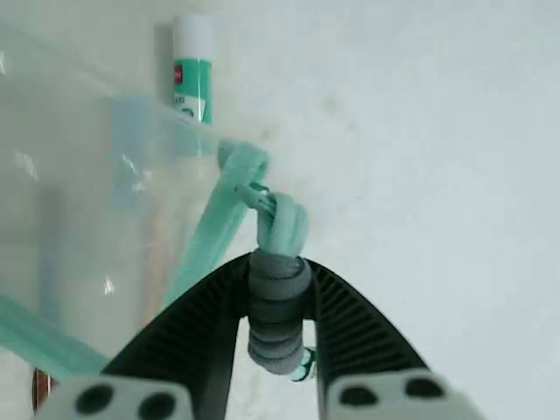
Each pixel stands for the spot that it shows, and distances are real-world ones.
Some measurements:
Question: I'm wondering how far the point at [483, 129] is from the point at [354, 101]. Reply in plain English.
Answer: In the real scene, the point at [354, 101] and the point at [483, 129] are separated by 99 millimetres, point to point.

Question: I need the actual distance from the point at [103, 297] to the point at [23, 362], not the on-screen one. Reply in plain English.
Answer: In the real scene, the point at [103, 297] and the point at [23, 362] are separated by 59 millimetres, point to point.

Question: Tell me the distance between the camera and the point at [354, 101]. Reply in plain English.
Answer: From the viewpoint of this photo, the point at [354, 101] is 254 millimetres away.

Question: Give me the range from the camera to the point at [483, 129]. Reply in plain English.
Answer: The point at [483, 129] lies at roughly 279 millimetres from the camera.

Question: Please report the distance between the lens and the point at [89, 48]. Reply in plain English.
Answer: Looking through the camera, the point at [89, 48] is about 214 millimetres away.

